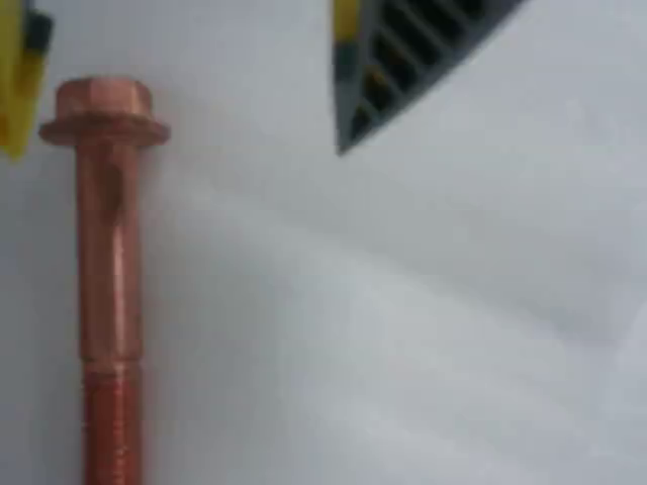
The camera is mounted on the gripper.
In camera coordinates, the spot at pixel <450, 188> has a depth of 16.5 cm.
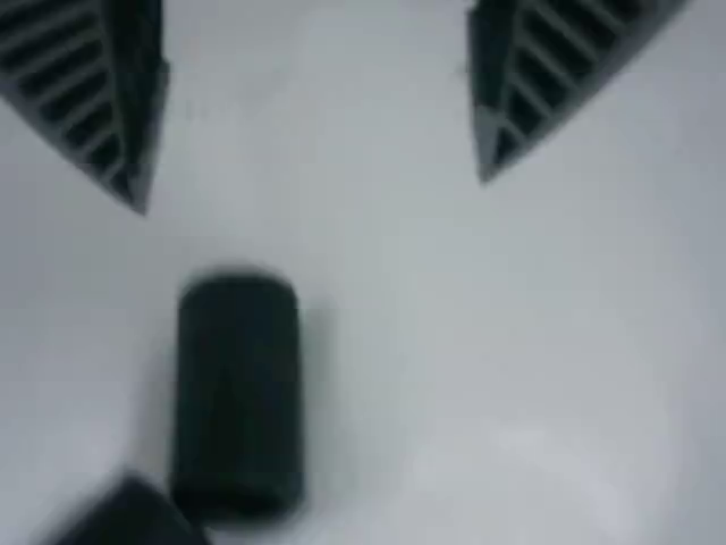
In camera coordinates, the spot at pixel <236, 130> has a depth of 15.8 cm.
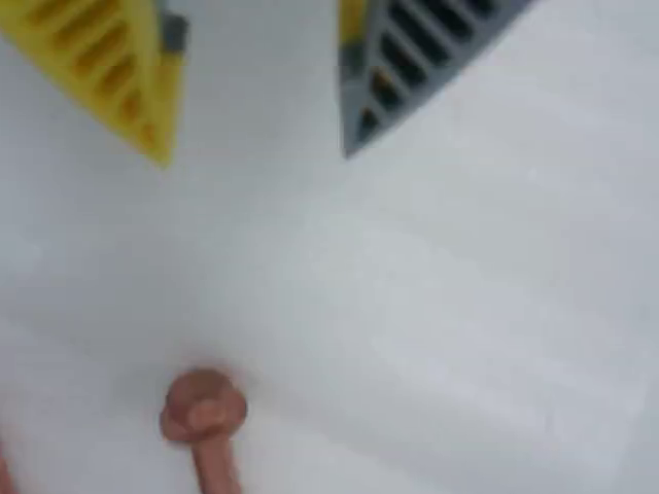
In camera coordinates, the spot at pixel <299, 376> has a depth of 16.9 cm.
